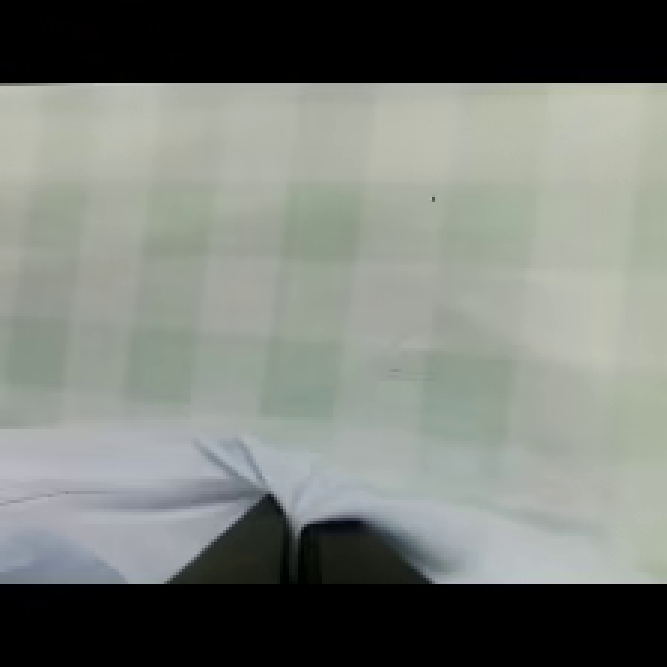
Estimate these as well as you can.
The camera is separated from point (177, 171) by 36 centimeters.
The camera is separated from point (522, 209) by 30 centimeters.
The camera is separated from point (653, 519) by 28 centimeters.
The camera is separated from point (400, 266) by 32 centimeters.
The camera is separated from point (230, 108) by 35 centimeters.
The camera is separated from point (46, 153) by 39 centimeters.
